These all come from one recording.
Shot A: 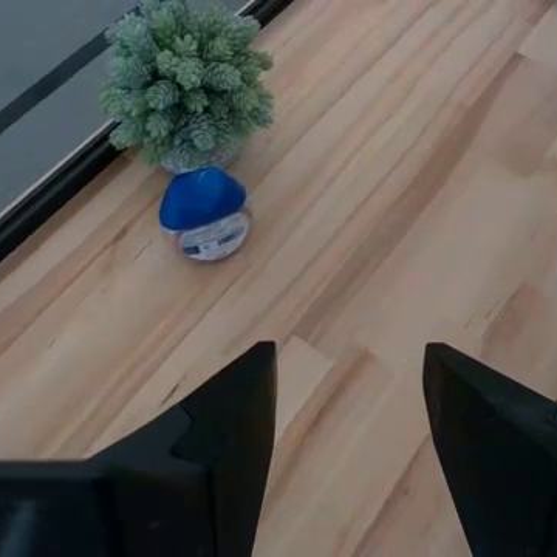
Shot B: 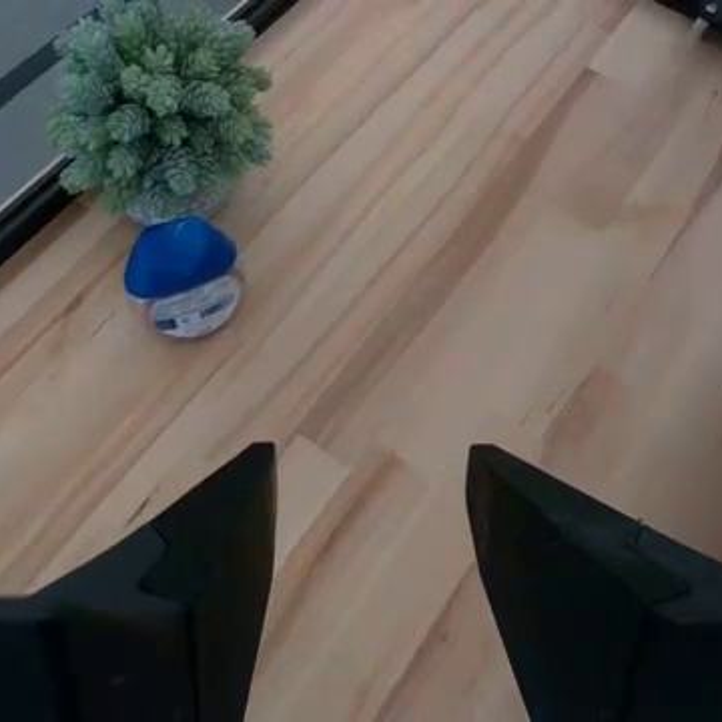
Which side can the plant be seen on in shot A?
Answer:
left
